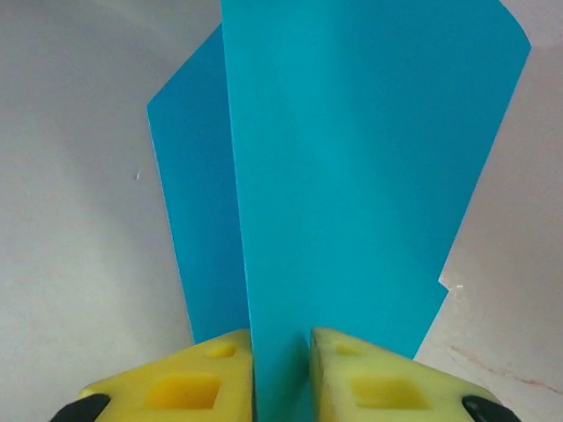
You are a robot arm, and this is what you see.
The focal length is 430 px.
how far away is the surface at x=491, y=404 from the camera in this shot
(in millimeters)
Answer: 63 millimeters
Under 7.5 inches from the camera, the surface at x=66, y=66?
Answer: yes
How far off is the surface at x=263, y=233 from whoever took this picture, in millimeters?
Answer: 101 millimeters
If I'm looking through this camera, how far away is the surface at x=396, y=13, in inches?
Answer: 5.2 inches
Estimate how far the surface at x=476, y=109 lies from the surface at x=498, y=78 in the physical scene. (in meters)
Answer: 0.018 meters
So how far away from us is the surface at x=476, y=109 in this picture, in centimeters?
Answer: 14.1 centimeters
